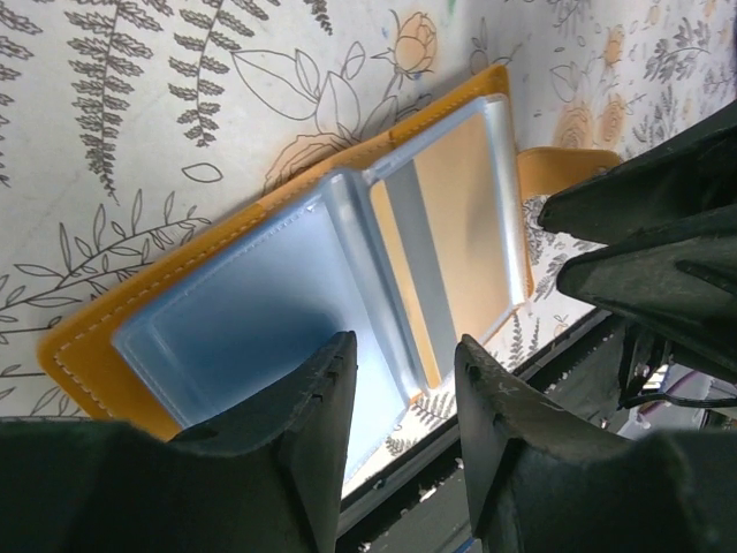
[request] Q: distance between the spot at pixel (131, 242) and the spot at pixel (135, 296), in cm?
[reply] That's roughly 1.2 cm.
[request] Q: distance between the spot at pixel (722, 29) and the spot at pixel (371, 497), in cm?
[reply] That's roughly 38.3 cm.
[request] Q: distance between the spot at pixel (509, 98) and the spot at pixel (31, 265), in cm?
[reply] That's roughly 15.5 cm.
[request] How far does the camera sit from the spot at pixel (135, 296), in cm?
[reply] The camera is 11.3 cm from the spot at pixel (135, 296).
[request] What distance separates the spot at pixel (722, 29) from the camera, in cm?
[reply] About 32.7 cm from the camera.
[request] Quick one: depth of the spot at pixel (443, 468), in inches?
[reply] I'd estimate 9.3 in.
